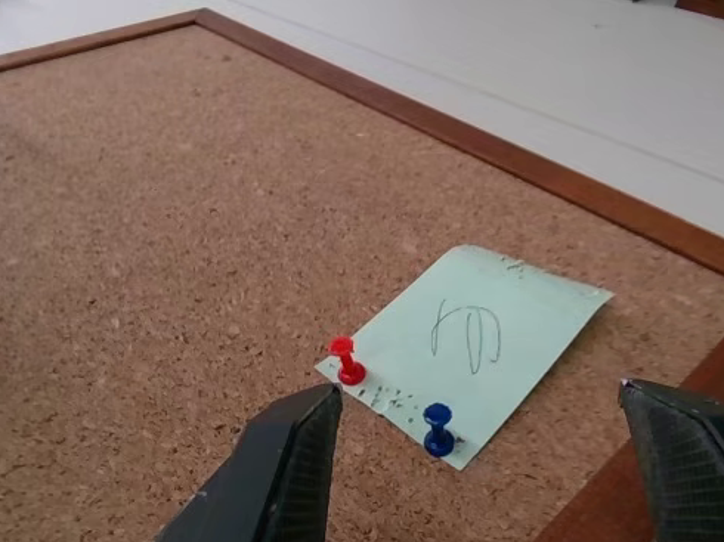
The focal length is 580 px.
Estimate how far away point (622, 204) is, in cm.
21.4
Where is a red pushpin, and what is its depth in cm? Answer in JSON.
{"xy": [346, 361], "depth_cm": 15.1}
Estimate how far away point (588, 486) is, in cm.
13.2
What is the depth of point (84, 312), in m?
0.17
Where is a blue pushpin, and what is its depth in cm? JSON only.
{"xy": [439, 431], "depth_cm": 13.9}
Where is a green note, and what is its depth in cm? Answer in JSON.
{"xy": [469, 349], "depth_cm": 16.1}
